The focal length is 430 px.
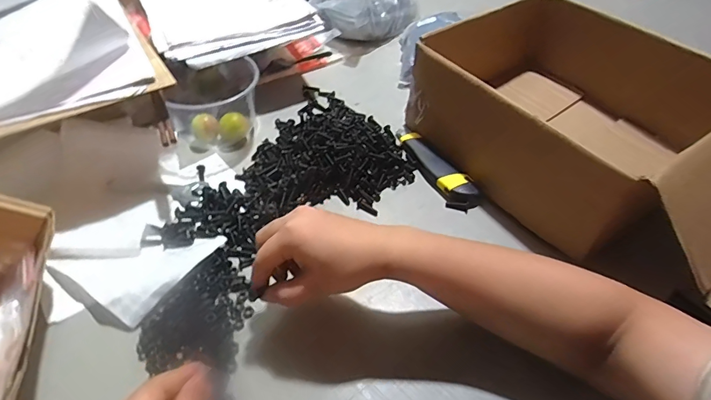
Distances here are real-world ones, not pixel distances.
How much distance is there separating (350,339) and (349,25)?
517 millimetres

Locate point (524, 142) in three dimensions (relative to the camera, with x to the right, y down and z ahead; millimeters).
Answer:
(175, -59, 446)

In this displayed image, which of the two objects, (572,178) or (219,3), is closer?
(572,178)

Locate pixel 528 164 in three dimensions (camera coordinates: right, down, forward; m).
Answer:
(0.181, -0.037, 0.452)

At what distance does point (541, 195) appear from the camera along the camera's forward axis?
45.4cm

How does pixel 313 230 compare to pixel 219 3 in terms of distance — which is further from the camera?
pixel 219 3

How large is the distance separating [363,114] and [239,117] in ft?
0.58

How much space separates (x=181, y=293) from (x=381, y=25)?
577mm

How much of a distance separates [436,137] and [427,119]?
0.093ft

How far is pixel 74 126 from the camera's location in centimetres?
50.1

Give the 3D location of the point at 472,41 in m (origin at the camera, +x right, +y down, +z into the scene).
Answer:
(0.210, -0.284, 0.772)

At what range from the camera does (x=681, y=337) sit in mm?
304

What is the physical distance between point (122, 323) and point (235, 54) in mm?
357

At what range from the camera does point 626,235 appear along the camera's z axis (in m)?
0.41

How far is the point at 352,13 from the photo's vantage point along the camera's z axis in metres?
0.73

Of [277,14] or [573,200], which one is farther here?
[277,14]

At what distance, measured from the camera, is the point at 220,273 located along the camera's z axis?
0.45 meters

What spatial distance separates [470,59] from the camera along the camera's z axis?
2.587 feet

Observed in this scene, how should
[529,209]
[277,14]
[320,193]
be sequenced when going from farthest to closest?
[277,14] > [320,193] > [529,209]

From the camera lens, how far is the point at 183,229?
484 millimetres

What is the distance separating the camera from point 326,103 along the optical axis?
65.6cm

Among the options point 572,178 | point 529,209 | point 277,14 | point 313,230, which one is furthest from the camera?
point 277,14

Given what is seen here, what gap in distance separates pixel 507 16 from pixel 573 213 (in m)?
0.42
